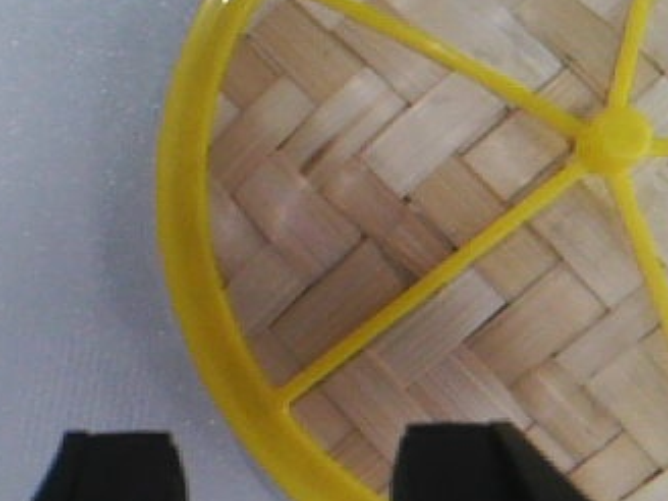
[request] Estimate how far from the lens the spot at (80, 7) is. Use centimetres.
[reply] 28.8cm
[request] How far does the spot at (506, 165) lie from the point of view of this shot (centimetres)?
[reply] 24.4cm
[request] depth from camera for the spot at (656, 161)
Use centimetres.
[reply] 24.5cm
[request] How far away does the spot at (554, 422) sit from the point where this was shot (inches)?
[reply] 9.5in
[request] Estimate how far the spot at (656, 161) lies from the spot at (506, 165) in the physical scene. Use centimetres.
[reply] 3.5cm
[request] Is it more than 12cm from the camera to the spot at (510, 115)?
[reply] yes
